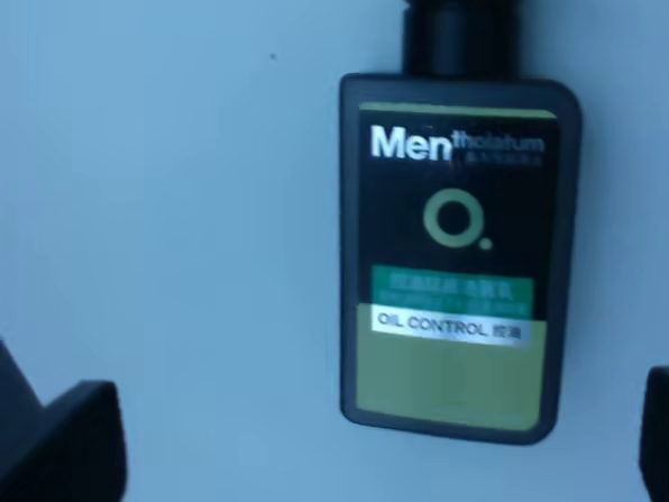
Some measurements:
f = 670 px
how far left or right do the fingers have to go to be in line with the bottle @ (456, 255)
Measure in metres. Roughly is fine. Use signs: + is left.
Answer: -0.02
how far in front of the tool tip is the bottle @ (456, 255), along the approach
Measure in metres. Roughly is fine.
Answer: 0.06
